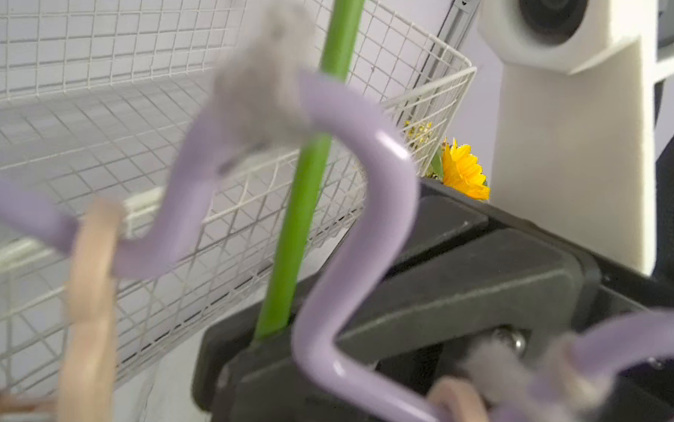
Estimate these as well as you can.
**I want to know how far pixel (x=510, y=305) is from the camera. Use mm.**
104 millimetres

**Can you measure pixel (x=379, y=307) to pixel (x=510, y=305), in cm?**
2.9 centimetres

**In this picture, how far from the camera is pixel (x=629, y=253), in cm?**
12.6 centimetres

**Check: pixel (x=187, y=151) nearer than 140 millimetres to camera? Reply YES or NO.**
YES

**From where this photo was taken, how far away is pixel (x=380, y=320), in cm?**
9.5 centimetres

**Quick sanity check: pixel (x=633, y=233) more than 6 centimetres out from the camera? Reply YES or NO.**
YES

